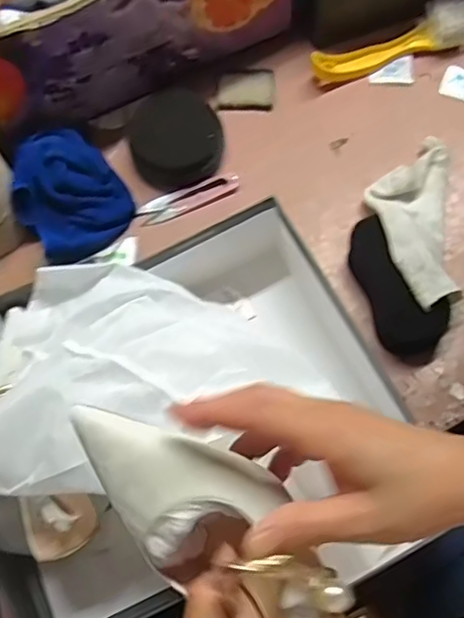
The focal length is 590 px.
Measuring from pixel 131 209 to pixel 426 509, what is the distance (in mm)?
445

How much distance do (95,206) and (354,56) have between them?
31.4 centimetres

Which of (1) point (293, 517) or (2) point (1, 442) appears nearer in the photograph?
(1) point (293, 517)

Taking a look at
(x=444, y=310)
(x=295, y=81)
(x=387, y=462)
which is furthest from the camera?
(x=295, y=81)

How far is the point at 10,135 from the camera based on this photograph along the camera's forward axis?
60.7 cm

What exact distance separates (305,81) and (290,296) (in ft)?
0.807

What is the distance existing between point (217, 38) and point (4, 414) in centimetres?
43.3

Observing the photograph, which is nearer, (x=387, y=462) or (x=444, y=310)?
(x=387, y=462)

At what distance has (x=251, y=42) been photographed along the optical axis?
65.5 centimetres

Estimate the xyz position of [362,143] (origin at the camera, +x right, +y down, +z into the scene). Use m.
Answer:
(0.134, -0.167, 0.619)

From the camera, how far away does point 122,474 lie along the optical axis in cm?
30.4

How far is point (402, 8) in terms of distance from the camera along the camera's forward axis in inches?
29.65

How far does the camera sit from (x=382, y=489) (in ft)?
0.842

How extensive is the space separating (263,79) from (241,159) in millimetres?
100

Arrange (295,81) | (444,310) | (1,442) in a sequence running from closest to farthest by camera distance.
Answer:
(1,442) < (444,310) < (295,81)

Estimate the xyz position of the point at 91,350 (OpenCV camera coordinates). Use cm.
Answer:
(-9.9, 3.1, 42.8)

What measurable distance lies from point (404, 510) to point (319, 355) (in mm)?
282

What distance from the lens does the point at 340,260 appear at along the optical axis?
0.568 meters

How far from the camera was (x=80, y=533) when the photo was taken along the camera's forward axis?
0.424 meters

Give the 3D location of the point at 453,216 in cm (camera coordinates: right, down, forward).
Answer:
(21.9, -9.0, 58.1)

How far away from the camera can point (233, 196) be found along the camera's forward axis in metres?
0.609

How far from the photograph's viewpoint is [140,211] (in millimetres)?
609

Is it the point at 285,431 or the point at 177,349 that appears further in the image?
the point at 177,349
